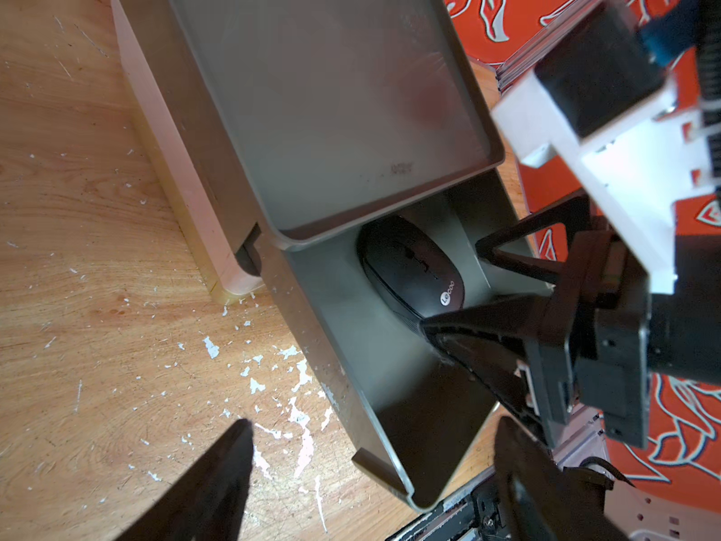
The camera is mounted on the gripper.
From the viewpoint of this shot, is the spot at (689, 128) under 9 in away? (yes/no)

yes

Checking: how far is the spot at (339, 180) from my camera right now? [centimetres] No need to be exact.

15 cm

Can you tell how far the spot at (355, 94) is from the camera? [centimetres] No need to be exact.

17 cm

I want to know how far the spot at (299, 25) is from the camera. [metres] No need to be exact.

0.16 m

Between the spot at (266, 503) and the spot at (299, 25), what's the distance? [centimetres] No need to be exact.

36 cm

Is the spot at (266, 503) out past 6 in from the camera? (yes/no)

yes

